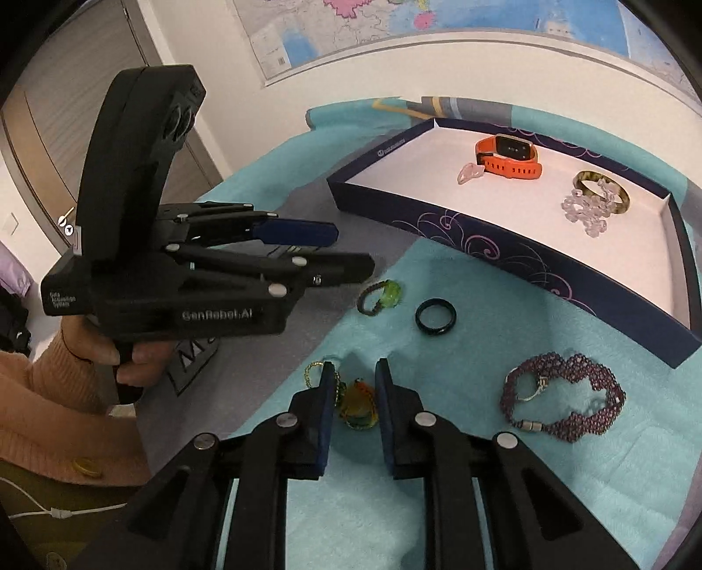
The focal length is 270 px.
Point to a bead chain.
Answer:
(357, 406)

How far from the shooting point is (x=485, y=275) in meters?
0.147

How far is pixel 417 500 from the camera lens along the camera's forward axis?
0.288 ft

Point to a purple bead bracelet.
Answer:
(564, 401)

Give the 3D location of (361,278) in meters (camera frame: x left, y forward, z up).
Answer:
(-0.005, 0.152, 0.014)

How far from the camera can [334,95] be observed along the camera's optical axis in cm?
42.9

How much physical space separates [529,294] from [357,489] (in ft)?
0.444

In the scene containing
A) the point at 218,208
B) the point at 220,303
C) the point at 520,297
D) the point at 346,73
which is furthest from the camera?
the point at 346,73

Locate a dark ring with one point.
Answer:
(435, 317)

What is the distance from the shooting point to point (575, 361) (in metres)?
0.093

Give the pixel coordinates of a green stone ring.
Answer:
(379, 297)

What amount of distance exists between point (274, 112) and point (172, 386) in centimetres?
75.1

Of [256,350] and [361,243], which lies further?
[361,243]

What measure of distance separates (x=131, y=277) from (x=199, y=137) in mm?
1413

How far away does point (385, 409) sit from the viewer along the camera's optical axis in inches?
3.42

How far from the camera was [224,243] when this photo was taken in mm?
162

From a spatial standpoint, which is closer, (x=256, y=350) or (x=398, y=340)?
(x=398, y=340)

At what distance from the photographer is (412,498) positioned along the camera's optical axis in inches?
3.51

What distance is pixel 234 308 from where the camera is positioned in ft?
0.293

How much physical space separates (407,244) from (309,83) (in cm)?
52.7

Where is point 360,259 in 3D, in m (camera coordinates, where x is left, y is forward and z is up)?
(-0.004, 0.145, 0.024)
